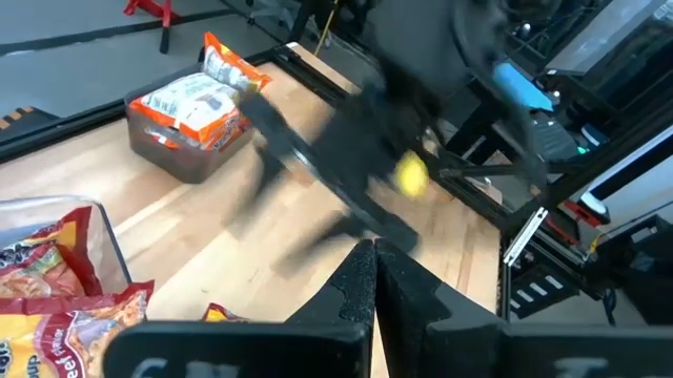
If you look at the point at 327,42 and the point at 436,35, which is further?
the point at 327,42

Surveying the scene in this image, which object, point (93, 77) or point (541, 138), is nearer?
point (541, 138)

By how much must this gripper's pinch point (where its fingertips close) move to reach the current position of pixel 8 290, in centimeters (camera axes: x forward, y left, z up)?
(13.8, 25.3, -5.3)

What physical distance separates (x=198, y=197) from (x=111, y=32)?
6.887 ft

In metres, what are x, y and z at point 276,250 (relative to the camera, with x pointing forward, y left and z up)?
(0.499, 0.093, -0.085)

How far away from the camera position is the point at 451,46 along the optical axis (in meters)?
0.196

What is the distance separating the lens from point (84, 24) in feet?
6.247

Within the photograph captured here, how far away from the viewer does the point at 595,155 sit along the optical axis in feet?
2.166

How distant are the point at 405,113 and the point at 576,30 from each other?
1.011m

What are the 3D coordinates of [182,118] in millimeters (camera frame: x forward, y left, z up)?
(446, 207, 98)

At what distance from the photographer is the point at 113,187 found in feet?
1.449

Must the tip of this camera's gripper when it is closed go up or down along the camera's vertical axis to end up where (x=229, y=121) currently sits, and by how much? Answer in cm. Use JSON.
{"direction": "up", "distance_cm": 12.2}

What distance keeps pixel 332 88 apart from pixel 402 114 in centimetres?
68.1

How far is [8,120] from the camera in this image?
133.0cm

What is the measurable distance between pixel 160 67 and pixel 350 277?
2.301m

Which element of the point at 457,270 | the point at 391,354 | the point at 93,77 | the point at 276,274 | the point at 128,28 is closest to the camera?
the point at 391,354

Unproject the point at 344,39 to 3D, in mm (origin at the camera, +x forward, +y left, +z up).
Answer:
(3510, -49, 1587)

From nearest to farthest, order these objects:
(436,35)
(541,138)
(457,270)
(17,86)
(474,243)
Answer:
(436,35) → (457,270) → (474,243) → (541,138) → (17,86)

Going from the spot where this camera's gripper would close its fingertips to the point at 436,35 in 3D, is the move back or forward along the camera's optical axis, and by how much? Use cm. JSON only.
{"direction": "forward", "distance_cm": 8.4}

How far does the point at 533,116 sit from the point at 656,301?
96.64 inches

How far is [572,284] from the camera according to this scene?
828 millimetres

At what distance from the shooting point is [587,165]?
0.676 metres

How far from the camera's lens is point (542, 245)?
2.800ft

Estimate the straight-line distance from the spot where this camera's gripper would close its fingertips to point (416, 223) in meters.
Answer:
0.613

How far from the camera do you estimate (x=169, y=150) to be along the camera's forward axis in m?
0.469

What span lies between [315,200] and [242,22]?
9.080 feet
